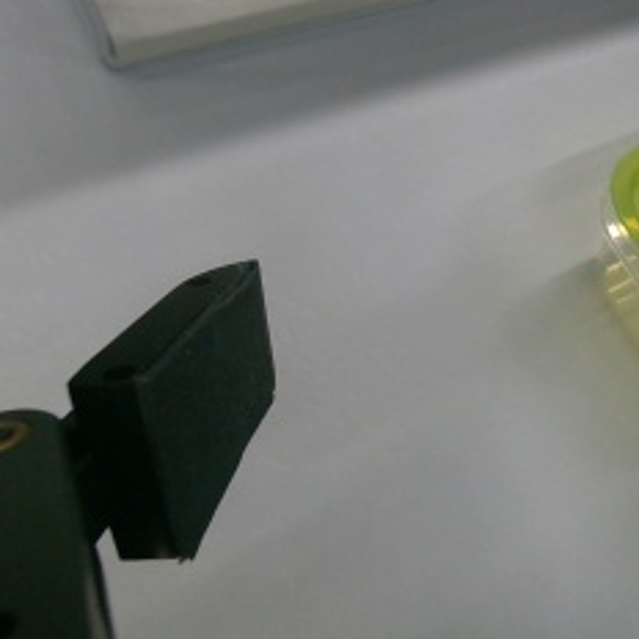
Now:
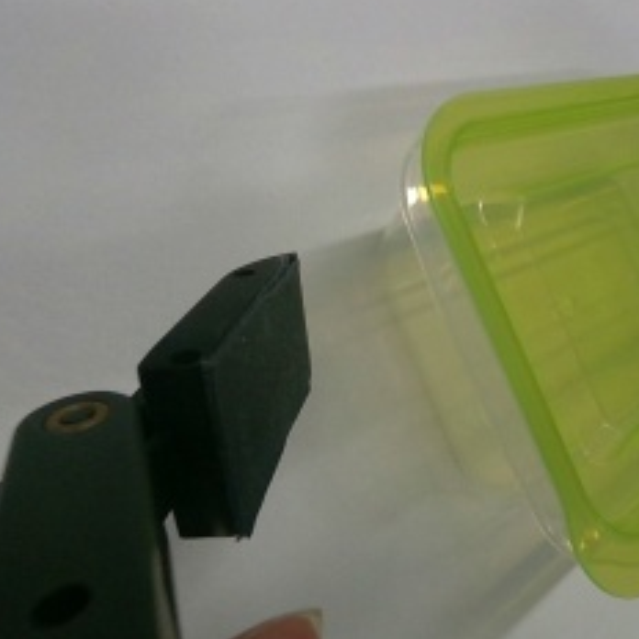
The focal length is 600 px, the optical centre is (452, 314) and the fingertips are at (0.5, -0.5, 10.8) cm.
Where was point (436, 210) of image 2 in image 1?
[631, 234]
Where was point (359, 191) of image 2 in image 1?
[573, 232]
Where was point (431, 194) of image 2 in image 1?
[624, 223]
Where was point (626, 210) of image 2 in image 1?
out of view
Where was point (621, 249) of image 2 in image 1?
out of view
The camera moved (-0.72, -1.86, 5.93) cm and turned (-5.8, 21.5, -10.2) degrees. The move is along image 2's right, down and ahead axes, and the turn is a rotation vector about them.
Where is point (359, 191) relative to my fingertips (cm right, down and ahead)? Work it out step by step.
Match in image 1: (573, 232)
Lens distortion: small
Corrected for the turn = (573, 232) rotated by (5.8, -21.5, 10.2) degrees = (365, 173)
Shift in y = 173 - 191 = -18 px
Pixels from centre = 173 - 314 = -141 px
Depth = (focal length * move down - pixels from centre * move ahead) / shift = (600 * (-1.86) - (-141) * 5.93) / (-18) = (-1116 - (-836.13)) / (-18) = -279.87 / (-18) = 15.5 cm
Right of the camera = (x - centre x) * depth / focal length = (359 - 452) * 15.5 / 600 = -2.4 cm
Down from the camera = (y - centre y) * depth / focal length = (191 - 314) * 15.5 / 600 = -3.2 cm
From the fingertips = (right, down, depth) - fingertips = (-2.4, -3.2, 15.5) - (0.5, -0.5, 10.8) = (-2.9, -2.7, 4.7) cm
Would the fingertips close on that exact spot? no
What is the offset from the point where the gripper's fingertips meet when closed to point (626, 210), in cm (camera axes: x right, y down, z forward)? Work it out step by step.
Match in image 1: out of view, so can't triangulate
Depth: about 22.4 cm
Right of the camera = (x - centre x) * depth / focal length = (626 - 452) * 22.4 / 600 = 6.5 cm
Down from the camera = (y - centre y) * depth / focal length = (210 - 314) * 22.4 / 600 = -3.9 cm
From the fingertips = (right, down, depth) - fingertips = (6.5, -3.9, 22.4) - (0.5, -0.5, 10.8) = (6.0, -3.4, 11.6) cm
Would the fingertips close on that exact spot? no
